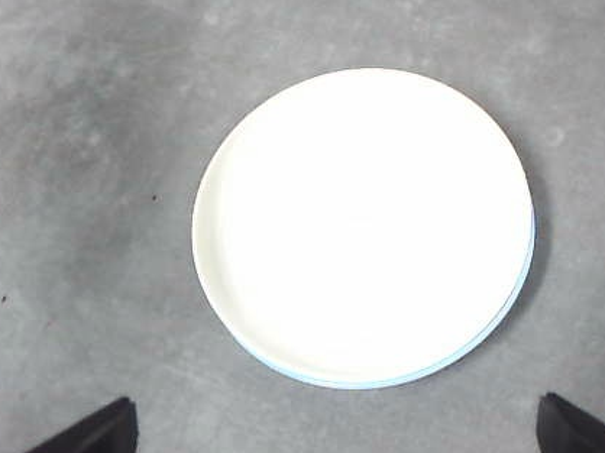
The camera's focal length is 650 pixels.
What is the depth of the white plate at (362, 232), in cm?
38.7
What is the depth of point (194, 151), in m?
0.472
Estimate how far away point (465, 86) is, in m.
0.454
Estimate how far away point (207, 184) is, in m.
0.432
